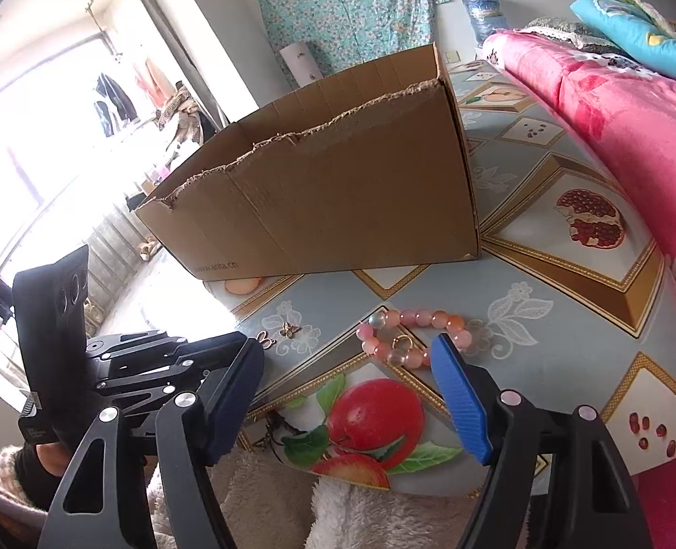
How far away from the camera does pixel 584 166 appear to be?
166 mm

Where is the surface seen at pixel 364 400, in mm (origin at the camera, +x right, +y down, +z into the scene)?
(14, 66, 143)

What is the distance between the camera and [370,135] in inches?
4.97

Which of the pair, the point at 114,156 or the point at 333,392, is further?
the point at 114,156

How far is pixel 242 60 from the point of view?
1.463m

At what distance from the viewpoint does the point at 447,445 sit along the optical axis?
109 mm

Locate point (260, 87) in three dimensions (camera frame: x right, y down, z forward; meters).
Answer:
(-0.541, -1.276, 1.635)

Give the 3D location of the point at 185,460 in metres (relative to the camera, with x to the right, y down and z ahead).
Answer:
(-0.037, 0.045, 0.052)

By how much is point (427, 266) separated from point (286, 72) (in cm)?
230.6

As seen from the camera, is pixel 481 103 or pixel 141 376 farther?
pixel 481 103

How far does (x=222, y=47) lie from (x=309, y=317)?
195.6cm

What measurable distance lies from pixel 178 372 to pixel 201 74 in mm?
2110

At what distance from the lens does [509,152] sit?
0.733 feet

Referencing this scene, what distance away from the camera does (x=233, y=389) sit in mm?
86

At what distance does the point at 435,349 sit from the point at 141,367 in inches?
7.41

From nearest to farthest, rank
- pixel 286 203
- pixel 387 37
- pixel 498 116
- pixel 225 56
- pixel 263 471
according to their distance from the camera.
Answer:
pixel 263 471 < pixel 286 203 < pixel 498 116 < pixel 225 56 < pixel 387 37

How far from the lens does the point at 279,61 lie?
1774 millimetres

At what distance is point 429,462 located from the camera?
10.7 centimetres

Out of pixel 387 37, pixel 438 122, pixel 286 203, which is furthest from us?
pixel 387 37

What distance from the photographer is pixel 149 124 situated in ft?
6.732

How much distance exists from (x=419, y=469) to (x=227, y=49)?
2.093m

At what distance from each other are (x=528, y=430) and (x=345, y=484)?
0.321 ft

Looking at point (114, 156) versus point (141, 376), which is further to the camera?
point (114, 156)
